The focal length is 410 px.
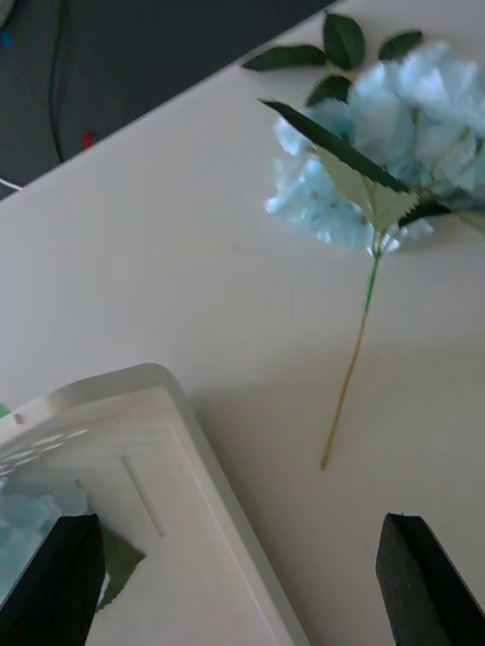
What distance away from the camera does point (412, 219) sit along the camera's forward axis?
0.283 meters

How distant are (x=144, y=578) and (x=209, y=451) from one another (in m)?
0.130

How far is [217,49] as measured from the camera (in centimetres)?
114.5

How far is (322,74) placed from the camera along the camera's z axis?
0.346 meters

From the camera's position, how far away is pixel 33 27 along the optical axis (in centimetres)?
122.5

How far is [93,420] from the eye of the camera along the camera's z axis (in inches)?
12.27

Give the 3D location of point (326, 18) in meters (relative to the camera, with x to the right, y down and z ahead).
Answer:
(0.072, -0.261, 0.345)

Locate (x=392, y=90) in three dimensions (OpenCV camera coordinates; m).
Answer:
(0.083, -0.128, 0.223)

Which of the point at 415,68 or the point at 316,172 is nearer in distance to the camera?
the point at 415,68

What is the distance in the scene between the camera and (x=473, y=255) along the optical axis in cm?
32.7

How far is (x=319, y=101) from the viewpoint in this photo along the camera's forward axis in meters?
0.329

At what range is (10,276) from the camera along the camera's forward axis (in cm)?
37.6

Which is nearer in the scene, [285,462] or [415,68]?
[415,68]

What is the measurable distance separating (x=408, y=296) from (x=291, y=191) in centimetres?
12.8

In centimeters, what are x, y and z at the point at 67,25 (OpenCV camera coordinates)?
(-52.3, -89.3, 121.1)

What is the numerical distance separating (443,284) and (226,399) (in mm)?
202

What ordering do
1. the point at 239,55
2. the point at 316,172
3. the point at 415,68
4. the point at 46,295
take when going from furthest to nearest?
the point at 239,55 > the point at 46,295 > the point at 316,172 > the point at 415,68

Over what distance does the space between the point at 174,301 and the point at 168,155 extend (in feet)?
0.432

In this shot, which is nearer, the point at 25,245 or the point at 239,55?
the point at 25,245

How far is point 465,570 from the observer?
31.6 centimetres

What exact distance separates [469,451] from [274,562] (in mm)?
183

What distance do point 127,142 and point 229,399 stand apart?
0.249 m

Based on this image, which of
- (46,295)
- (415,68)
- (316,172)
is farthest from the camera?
(46,295)
